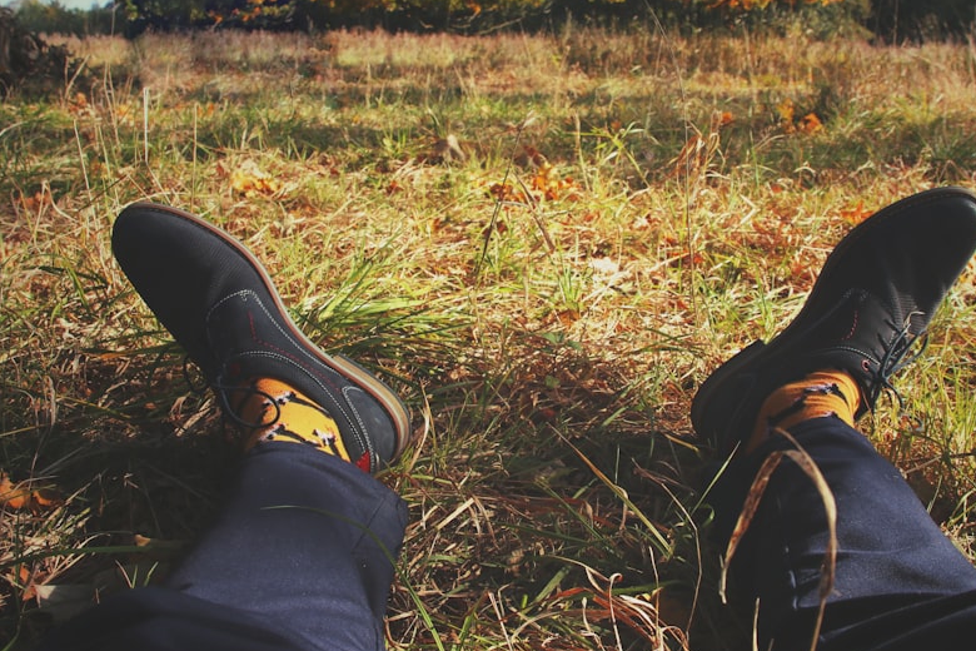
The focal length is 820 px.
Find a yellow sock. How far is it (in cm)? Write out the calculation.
Pixel: (807, 403)
Edges: (743, 446), (856, 383)
Apparent span = sqrt((856 - 743)**2 + (446 - 383)**2) = 129 px
Physical span ~ 9.4 cm
Distance from the camera = focal length * physical span / apparent span = 820 * 9.4 / 129 = 59.8 cm
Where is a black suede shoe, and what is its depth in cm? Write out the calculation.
Pixel: (249, 326)
Edges: (116, 218), (402, 451)
Apparent span = sqrt((402 - 116)**2 + (451 - 218)**2) = 369 px
Physical span ~ 29.2 cm
Distance from the camera = focal length * physical span / apparent span = 820 * 29.2 / 369 = 64.9 cm
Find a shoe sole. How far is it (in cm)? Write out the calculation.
Pixel: (307, 343)
Edges: (139, 203), (409, 433)
Apparent span = sqrt((409 - 139)**2 + (433 - 203)**2) = 355 px
Physical span ~ 26.9 cm
Distance from the camera = focal length * physical span / apparent span = 820 * 26.9 / 355 = 62.1 cm
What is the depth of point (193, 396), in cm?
65.6
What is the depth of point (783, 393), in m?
0.61
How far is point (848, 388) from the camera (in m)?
0.63
